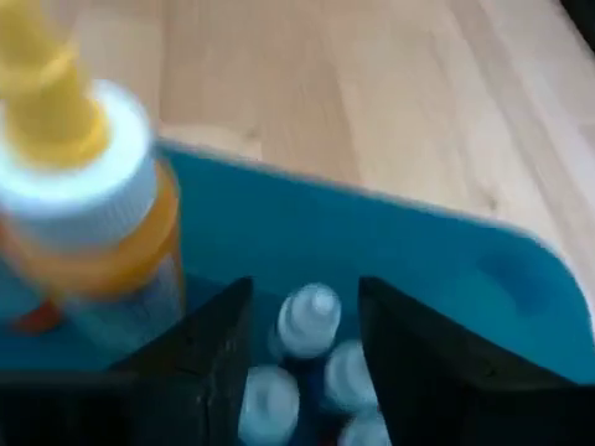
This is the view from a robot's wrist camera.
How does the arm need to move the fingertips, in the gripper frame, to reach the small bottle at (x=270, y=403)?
Left: 0.008 metres, down: 0.026 metres, back: 0.012 metres.
